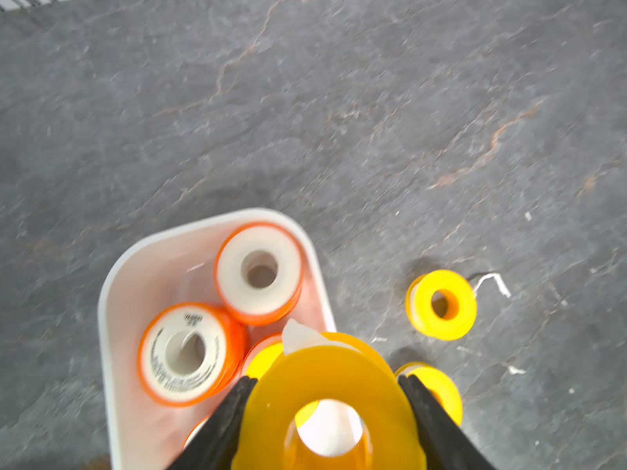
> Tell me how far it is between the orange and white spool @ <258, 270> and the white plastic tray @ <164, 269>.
Roughly 3.4 inches in a straight line.
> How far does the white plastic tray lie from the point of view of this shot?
Its depth is about 9.3 inches.
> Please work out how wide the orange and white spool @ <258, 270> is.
About 2.8 inches across.
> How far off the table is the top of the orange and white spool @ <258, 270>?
It reaches 2.2 inches.
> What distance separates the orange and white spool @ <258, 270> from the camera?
I'd estimate 9.0 inches.
